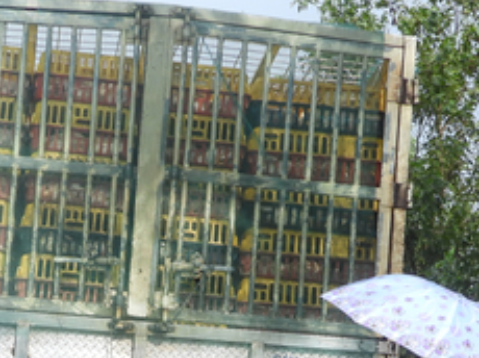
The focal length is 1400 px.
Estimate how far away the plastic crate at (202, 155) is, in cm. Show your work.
Opposite edges: (166, 150), (233, 155)
Physical size: about 36.8 cm
Size in the image = sqrt((233 - 166)^2 + (155 - 150)^2) = 67 px
Depth = focal length * physical size / size in the image = 1400 * 36.8 / 67 = 769.0 cm
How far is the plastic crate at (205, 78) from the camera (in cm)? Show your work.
Opposite edges: (173, 74), (242, 80)
Physical size: about 37.9 cm
Size in the image = sqrt((242 - 173)^2 + (80 - 74)^2) = 69 px
Depth = focal length * physical size / size in the image = 1400 * 37.9 / 69 = 769.0 cm
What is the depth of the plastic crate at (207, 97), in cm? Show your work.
Opposite edges: (170, 97), (238, 98)
Physical size: about 37.4 cm
Size in the image = sqrt((238 - 170)^2 + (98 - 97)^2) = 68 px
Depth = focal length * physical size / size in the image = 1400 * 37.4 / 68 = 770.0 cm
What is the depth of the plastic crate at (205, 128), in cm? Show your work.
Opposite edges: (168, 126), (234, 130)
Physical size: about 36.3 cm
Size in the image = sqrt((234 - 168)^2 + (130 - 126)^2) = 66 px
Depth = focal length * physical size / size in the image = 1400 * 36.3 / 66 = 770.0 cm
